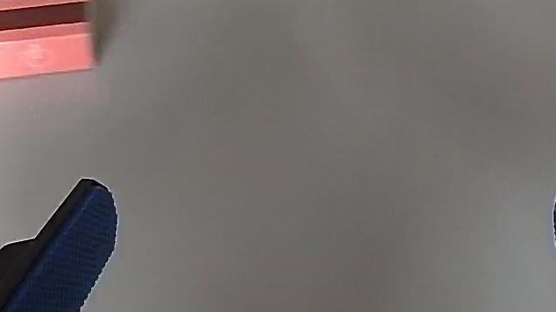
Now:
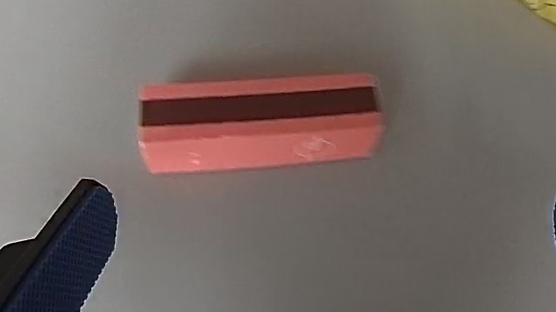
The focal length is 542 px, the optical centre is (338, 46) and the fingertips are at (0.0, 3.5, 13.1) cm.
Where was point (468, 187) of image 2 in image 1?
[178, 93]
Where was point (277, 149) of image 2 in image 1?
[8, 59]
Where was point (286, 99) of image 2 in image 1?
[10, 13]
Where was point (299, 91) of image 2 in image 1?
[22, 6]
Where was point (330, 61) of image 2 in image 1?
out of view
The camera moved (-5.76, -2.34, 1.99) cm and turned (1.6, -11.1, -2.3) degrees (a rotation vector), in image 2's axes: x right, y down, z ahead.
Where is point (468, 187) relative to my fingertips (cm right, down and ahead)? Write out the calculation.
In image 1: (178, 93)
Lens distortion: small
With the camera's turn undone = (178, 93) rotated by (-1.6, 11.1, 2.3) degrees = (285, 102)
Disparity in x = 285 - 468 = -183 px
Pixels from centre = 285 - 338 = -53 px
Depth = (focal length * move right - pixels from centre * move ahead) / disparity = (542 * (-5.76) - (-53) * 1.99) / (-183) = (-3121.92 - (-105.47)) / (-183) = -3016.45 / (-183) = 16.5 cm
Right of the camera: about 4.2 cm
Down from the camera: about 4.5 cm
Offset = (right, down, depth) - fingertips = (4.2, 4.5, 16.5) - (0.0, 3.5, 13.1) = (4.2, 1.0, 3.4) cm
Is that point where the fingertips would close? no
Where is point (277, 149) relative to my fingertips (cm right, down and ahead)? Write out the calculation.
In image 1: (8, 59)
Lens distortion: too large to triangulate
Depth by eye: about 14.5 cm
Right of the camera = (x - centre x) * depth / focal length = (277 - 338) * 14.5 / 542 = -1.6 cm
Down from the camera = (y - centre y) * depth / focal length = (149 - 46) * 14.5 / 542 = 2.8 cm
Offset = (right, down, depth) - fingertips = (-1.6, 2.8, 14.5) - (0.0, 3.5, 13.1) = (-1.6, -0.7, 1.4) cm
Is that point where the fingertips would close? no
